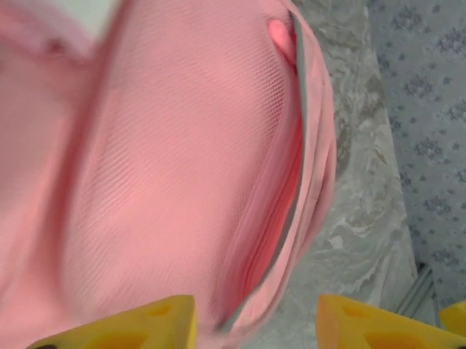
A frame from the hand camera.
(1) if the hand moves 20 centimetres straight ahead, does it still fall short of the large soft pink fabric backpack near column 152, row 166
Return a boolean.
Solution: false
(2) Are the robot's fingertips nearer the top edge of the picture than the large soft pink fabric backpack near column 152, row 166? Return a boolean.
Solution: False.
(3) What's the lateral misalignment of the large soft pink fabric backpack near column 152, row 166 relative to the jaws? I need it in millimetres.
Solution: Approximately 50 millimetres left.
